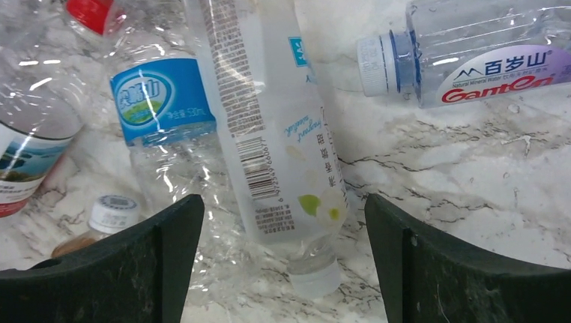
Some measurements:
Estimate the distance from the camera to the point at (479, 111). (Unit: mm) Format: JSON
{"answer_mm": 187}
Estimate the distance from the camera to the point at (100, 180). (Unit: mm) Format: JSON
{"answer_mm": 276}
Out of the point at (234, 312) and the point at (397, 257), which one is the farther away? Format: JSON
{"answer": "point at (234, 312)"}
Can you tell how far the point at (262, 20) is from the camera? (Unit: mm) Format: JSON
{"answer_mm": 162}
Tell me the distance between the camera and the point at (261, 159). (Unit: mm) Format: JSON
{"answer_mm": 164}
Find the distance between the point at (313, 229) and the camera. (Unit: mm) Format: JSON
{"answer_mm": 166}
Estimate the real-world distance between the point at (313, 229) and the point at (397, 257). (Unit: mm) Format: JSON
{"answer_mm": 65}
